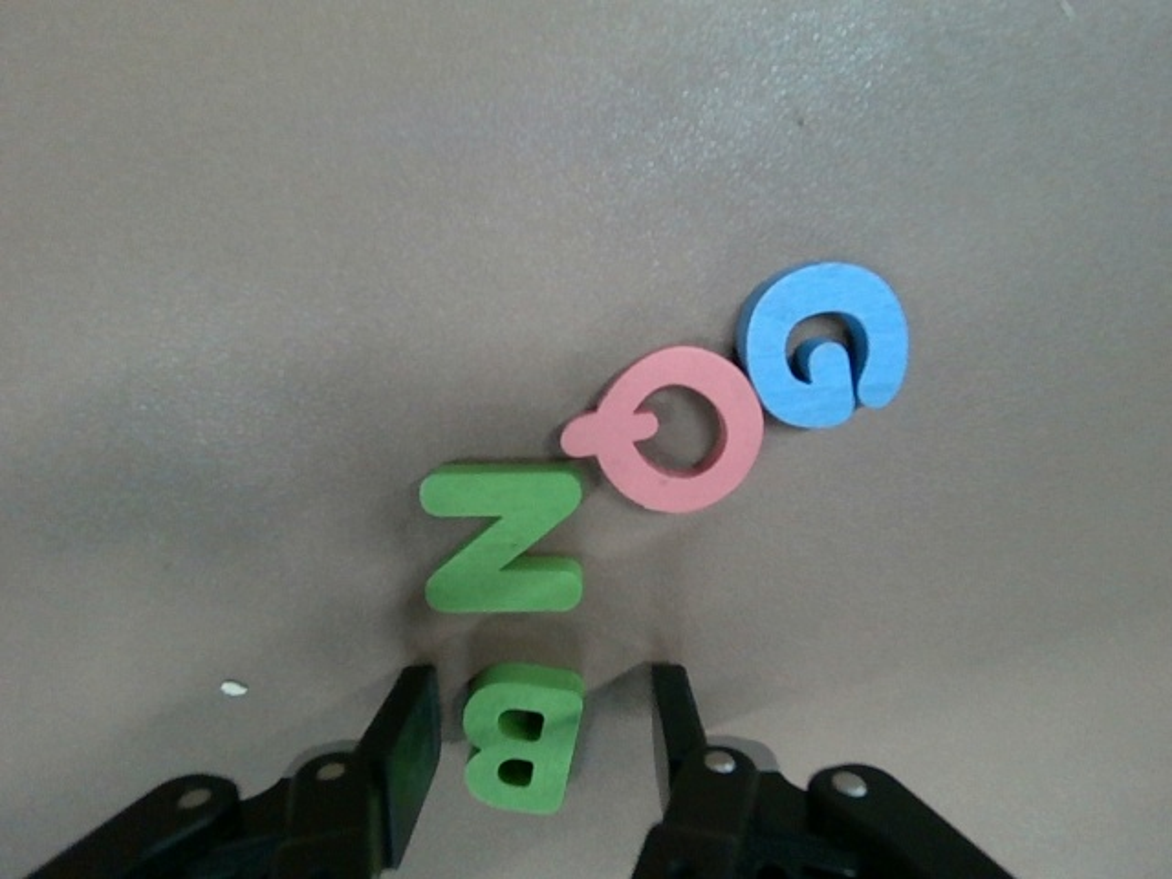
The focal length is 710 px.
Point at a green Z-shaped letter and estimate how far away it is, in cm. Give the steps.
Location: (486, 577)
Opposite edges: (501, 464), (501, 610)
Apparent span = 610 - 464 = 146 px
Actual span ~ 3.1 cm
Depth = focal length * actual span / apparent span = 710 * 3.1 / 146 = 15.1 cm
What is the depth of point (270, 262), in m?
0.136
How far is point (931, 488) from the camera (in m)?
0.151
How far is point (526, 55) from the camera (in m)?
0.129
